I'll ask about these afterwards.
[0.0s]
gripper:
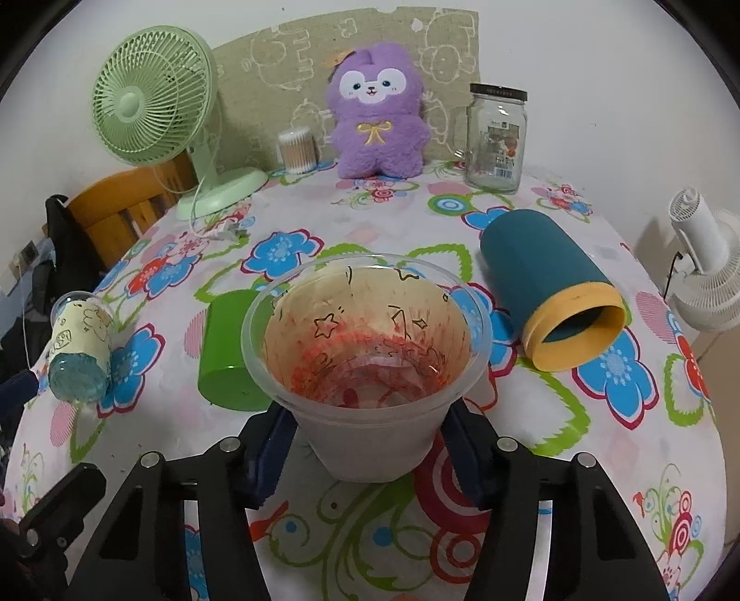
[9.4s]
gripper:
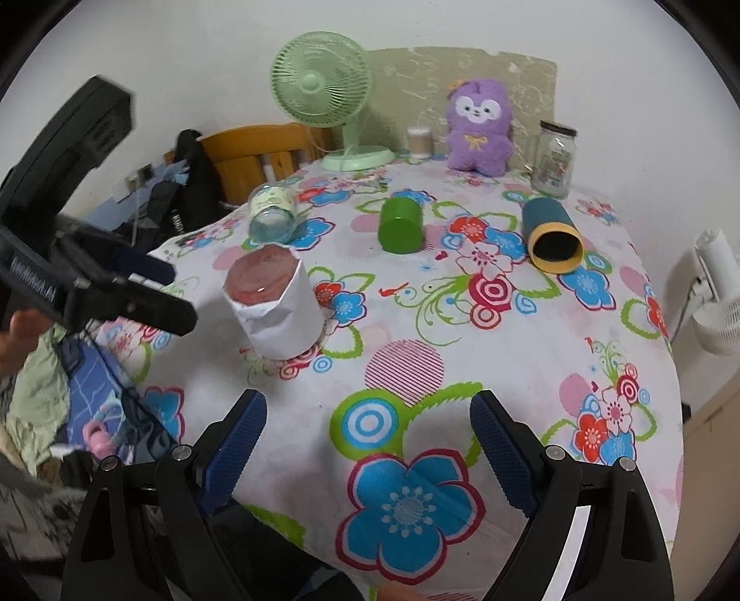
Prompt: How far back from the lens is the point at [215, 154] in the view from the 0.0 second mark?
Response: 36.1 cm

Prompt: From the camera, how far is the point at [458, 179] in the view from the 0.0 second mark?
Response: 34.7 cm

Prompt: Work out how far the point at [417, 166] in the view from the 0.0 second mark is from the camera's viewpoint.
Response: 35.0 cm

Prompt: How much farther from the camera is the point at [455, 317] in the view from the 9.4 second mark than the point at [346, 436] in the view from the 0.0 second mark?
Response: 16.3 cm

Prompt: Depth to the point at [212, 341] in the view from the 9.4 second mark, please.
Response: 25.2 cm

